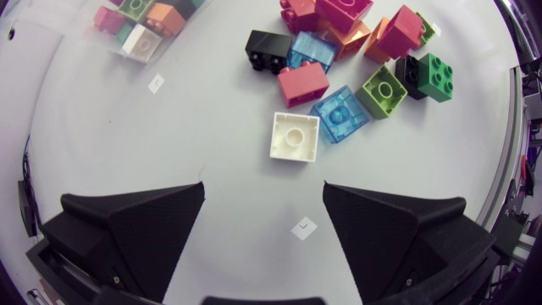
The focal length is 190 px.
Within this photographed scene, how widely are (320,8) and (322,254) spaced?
7.90 inches

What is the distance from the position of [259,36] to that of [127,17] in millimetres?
112

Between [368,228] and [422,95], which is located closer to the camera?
[368,228]

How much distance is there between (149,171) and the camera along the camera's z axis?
168mm

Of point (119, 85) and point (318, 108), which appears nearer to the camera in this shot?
point (318, 108)

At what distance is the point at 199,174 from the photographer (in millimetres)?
161

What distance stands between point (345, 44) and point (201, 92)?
0.127 meters

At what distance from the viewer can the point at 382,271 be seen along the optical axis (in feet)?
0.154

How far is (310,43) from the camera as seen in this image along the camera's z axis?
0.408 feet

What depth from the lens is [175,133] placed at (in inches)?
6.52

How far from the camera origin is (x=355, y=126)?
0.131m

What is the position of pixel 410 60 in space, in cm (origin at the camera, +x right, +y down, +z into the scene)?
(12.9, -6.8, 12.1)

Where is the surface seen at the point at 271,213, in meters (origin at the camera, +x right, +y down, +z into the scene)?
(0.007, 0.062, 0.152)

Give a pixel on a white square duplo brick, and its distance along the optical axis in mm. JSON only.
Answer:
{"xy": [295, 136], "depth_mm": 137}

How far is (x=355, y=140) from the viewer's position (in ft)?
0.478

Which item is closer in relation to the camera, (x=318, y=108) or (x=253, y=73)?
(x=318, y=108)

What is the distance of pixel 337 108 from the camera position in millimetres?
135

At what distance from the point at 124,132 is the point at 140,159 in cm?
4.0
